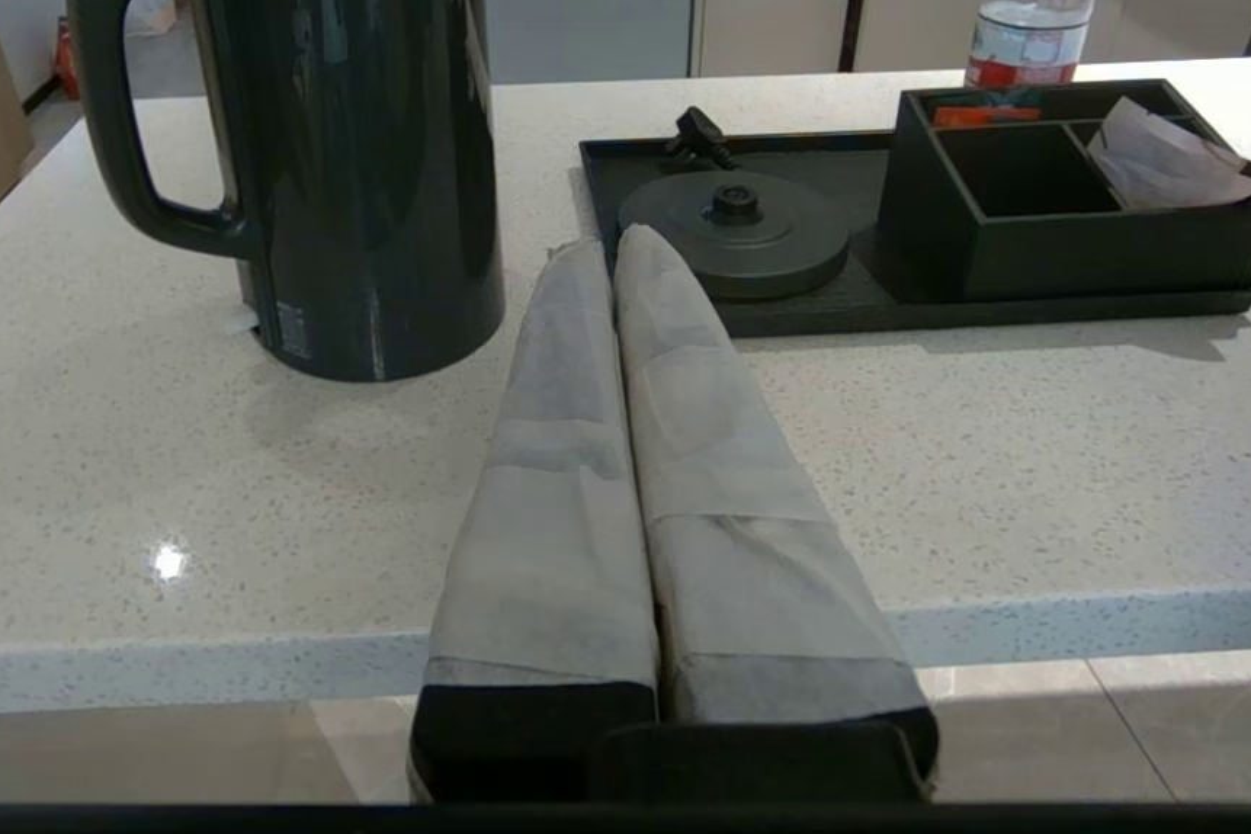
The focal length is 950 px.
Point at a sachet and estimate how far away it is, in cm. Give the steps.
Location: (1167, 166)
Edge pixels: (1165, 208), (1201, 137)
Size in pixels = √((1201 - 1165)² + (208 - 137)²) = 80 px
Physical size ≈ 4.2 cm
Distance = focal length × physical size / size in pixels = 950 × 4.2 / 80 = 49.9 cm
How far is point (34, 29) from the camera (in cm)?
315.4
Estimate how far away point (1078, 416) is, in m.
0.458
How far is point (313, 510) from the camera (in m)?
0.412
